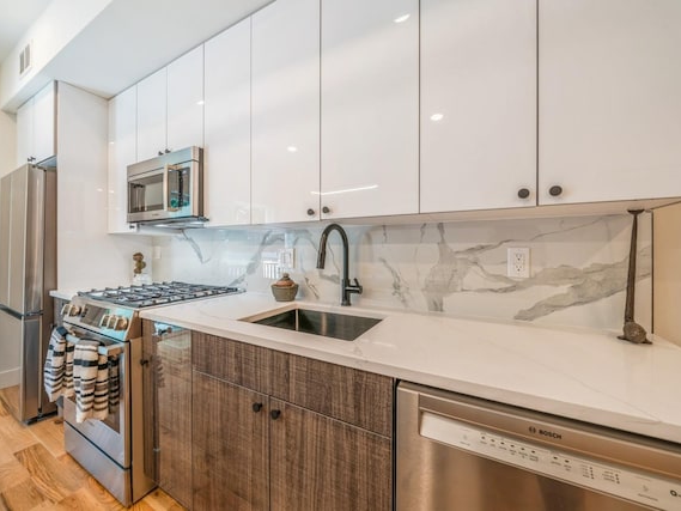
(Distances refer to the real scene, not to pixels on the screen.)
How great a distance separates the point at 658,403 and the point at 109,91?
130 inches

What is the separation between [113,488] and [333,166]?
6.24ft

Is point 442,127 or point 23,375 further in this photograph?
point 23,375

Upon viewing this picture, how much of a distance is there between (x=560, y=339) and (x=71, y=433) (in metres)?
2.55

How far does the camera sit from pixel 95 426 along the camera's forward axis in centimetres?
152

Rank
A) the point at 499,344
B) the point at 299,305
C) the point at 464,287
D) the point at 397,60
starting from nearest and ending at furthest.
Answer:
1. the point at 499,344
2. the point at 397,60
3. the point at 464,287
4. the point at 299,305

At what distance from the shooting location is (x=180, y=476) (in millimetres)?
1273

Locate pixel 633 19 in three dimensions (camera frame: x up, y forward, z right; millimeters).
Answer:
(624, 753, 778)

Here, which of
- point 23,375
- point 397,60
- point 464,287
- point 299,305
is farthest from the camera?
point 23,375

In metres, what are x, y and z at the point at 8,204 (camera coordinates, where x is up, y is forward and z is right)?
(0.40, 2.26, -2.56)

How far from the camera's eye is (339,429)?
2.74ft

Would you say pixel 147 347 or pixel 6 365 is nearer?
pixel 147 347

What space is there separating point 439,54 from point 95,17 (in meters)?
1.75

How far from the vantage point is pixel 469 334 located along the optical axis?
1007 millimetres

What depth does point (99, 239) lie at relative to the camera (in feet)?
7.62

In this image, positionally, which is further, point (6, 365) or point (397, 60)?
point (6, 365)

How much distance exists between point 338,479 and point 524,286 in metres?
0.97

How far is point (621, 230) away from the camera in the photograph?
1.01 m

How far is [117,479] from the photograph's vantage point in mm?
1413

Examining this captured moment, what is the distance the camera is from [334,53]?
1.21m

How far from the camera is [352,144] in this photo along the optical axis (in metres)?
1.17

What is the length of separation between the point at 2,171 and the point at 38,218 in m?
1.18

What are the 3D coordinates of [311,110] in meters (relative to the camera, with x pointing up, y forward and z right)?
(0.64, 1.27, -0.12)
